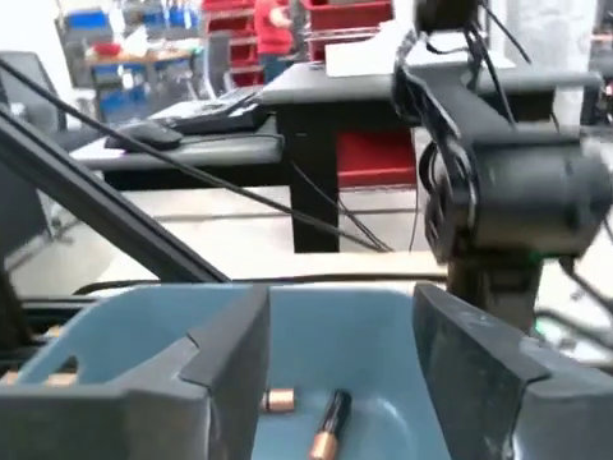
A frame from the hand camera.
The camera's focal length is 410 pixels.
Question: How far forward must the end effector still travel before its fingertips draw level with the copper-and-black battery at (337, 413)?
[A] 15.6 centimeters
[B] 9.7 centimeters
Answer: [B] 9.7 centimeters

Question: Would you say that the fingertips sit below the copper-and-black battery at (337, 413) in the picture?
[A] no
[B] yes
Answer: [A] no

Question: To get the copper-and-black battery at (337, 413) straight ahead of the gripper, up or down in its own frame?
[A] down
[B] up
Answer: [A] down

